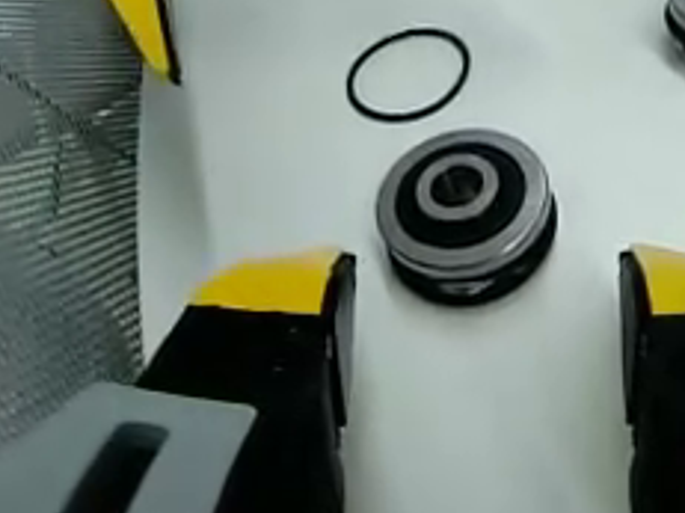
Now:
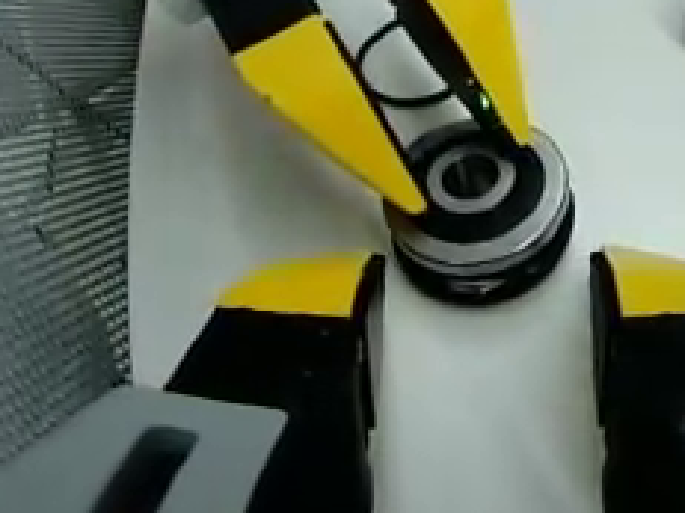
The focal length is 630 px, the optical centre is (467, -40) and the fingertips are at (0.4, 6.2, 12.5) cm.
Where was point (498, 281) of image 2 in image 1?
[487, 283]
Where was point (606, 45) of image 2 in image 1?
[586, 59]
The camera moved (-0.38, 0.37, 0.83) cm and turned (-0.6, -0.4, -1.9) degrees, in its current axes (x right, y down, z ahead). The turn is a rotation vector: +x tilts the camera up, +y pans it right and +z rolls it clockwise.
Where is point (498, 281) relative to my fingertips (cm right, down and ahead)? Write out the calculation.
Same point in image 1: (487, 283)
Lens distortion: too large to triangulate
Depth by eye ≈ 11.7 cm
Right of the camera ≈ 0.6 cm
Down from the camera ≈ 6.6 cm
From the fingertips = (right, down, depth) - fingertips = (0.6, 6.6, 11.7) - (0.4, 6.2, 12.5) = (0.2, 0.4, -0.8) cm
Between the fingers? yes
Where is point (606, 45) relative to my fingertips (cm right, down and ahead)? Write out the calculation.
Same point in image 1: (586, 59)
Lens distortion: small
Without the rotation = (586, 59) rotated by (0.6, 0.4, 1.9) degrees = (587, 56)
Parallax in x = 587 - 606 = -19 px
Pixels from centre = 587 - 467 = 120 px
Depth = (focal length × move right - pixels from centre × move ahead) / parallax = (630 × (-0.38) - 120 × 0.83) / (-19) = (-239.4 - 99.6) / (-19) = -339 / (-19) = 17.8 cm
Right of the camera = (x - centre x) × depth / focal length = (606 - 467) × 17.8 / 630 = 3.9 cm
Down from the camera = (y - centre y) × depth / focal length = (45 - (-40)) × 17.8 / 630 = 2.4 cm
From the fingertips = (right, down, depth) - fingertips = (3.9, 2.4, 17.8) - (0.4, 6.2, 12.5) = (3.5, -3.8, 5.3) cm
Between the fingers? no
